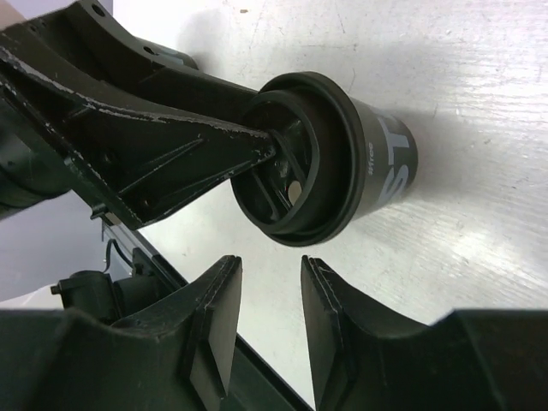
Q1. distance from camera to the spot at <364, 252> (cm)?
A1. 25.8 cm.

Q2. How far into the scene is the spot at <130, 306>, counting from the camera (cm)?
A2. I'd estimate 48.9 cm.

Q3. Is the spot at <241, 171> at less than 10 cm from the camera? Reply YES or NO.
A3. NO

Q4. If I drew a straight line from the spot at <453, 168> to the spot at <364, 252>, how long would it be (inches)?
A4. I get 3.5 in.

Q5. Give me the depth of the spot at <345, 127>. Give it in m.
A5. Depth: 0.152 m.

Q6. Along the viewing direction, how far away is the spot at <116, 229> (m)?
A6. The depth is 0.661 m.

